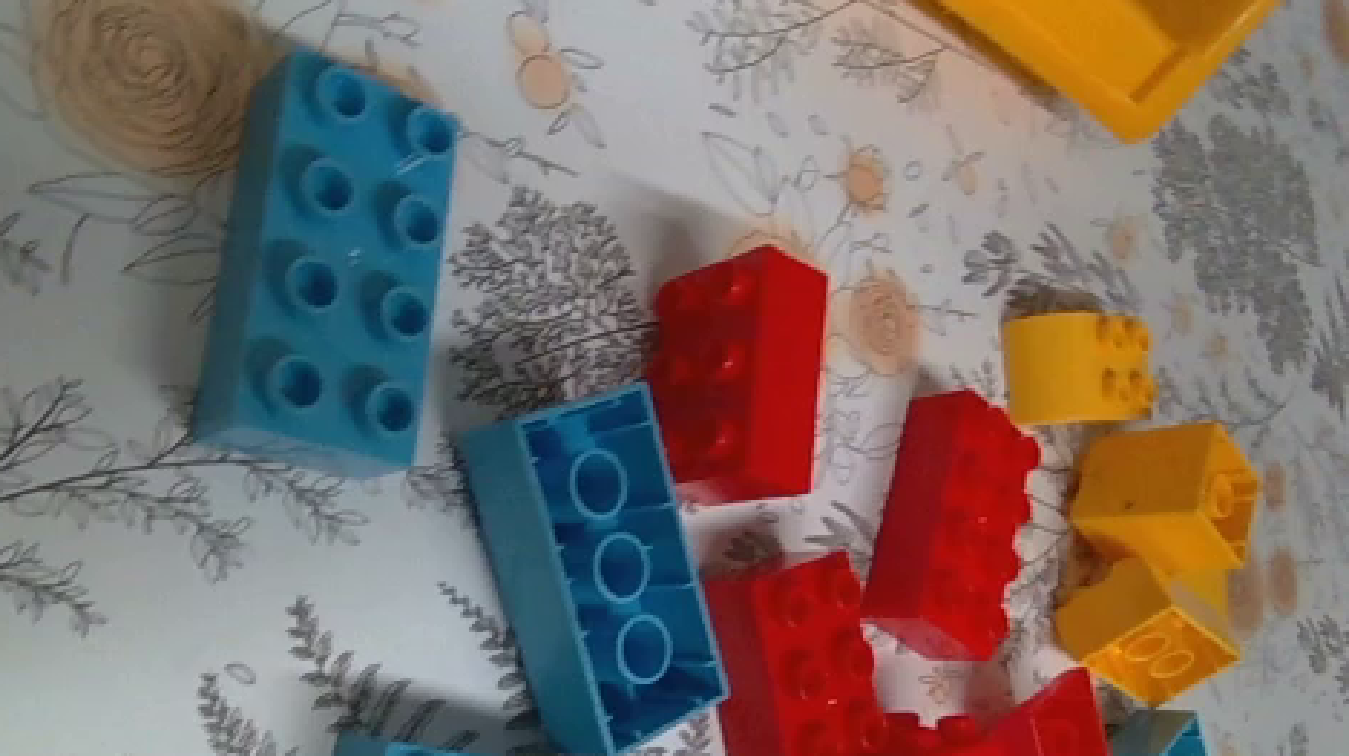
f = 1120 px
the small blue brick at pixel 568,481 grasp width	3.7 centimeters
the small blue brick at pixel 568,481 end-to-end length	6.3 centimeters
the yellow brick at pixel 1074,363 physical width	3.1 centimeters
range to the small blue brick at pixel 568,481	20.1 centimeters
